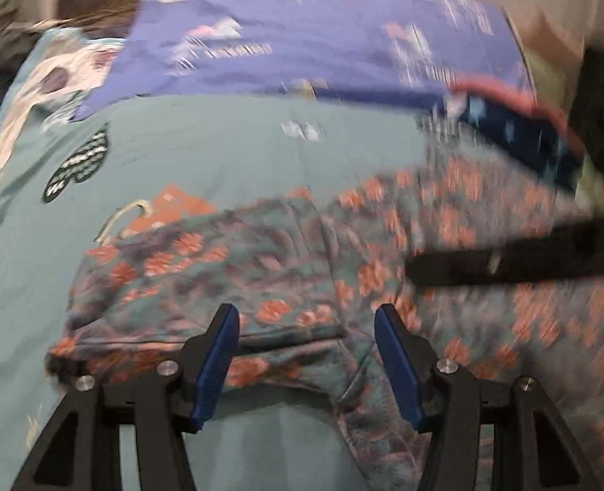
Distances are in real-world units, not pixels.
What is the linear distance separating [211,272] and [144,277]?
5.1cm

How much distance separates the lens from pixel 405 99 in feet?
1.943

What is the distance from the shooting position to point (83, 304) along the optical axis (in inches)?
6.29

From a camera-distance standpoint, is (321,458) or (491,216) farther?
(491,216)

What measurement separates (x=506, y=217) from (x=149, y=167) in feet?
1.285

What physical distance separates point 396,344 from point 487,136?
18.35 inches

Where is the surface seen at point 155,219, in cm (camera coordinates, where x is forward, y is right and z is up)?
(23.0, -12.7, 2.1)

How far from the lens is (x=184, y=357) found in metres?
0.080

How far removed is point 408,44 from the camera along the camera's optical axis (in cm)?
69.0

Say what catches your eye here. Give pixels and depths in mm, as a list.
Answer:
- blurred black bar (508,259): 87 mm
- purple blanket (318,31): 657 mm
- teal bedsheet (223,141): 295 mm
- folded dark blue starred garment (523,126): 319 mm

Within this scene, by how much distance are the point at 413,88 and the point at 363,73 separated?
0.426 feet

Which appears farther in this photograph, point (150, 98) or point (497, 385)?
point (150, 98)

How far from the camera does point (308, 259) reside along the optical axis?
0.559 ft

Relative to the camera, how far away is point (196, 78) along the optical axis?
547mm

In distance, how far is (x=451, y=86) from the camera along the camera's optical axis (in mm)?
493

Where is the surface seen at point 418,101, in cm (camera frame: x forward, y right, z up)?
(60.2, 28.1, 34.4)

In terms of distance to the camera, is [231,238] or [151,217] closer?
[231,238]

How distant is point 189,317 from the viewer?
5.94 inches
